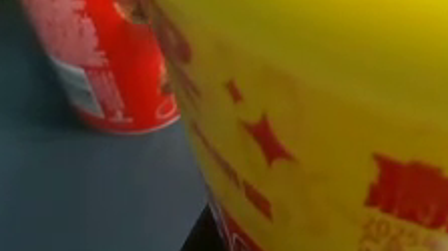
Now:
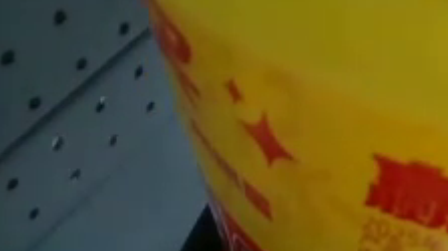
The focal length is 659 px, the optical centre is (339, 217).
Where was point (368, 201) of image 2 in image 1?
on the gripper
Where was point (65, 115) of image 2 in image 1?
out of view
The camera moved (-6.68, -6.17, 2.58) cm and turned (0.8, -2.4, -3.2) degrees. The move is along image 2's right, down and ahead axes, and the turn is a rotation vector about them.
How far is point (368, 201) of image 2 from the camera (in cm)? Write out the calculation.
Match in image 1: it moves with the camera, so can't triangulate
Estimated depth ≈ 5.0 cm
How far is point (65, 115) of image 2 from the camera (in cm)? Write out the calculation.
Match in image 1: out of view, so can't triangulate
Estimated depth ≈ 27.0 cm
